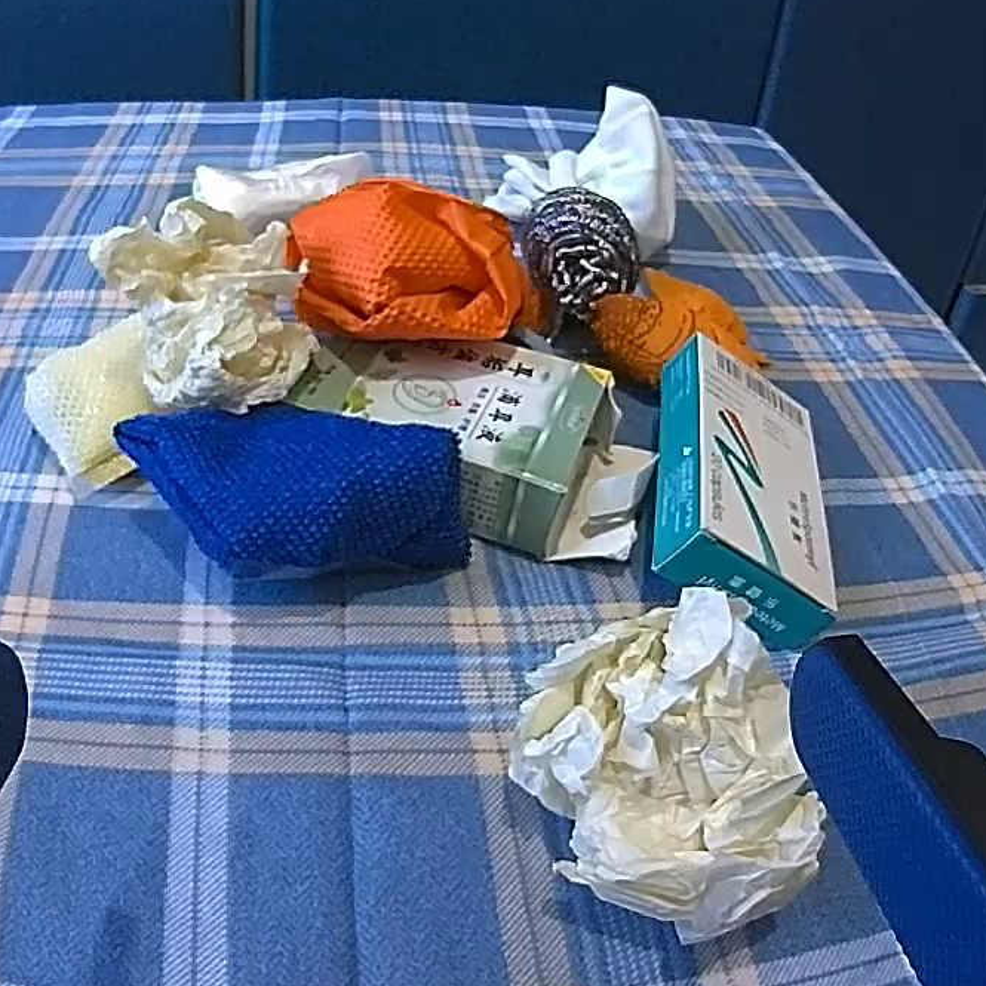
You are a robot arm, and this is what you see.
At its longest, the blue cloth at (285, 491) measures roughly 71 mm.
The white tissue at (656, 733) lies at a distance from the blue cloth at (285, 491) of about 101 mm.
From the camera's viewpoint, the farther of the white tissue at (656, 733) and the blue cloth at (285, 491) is the blue cloth.
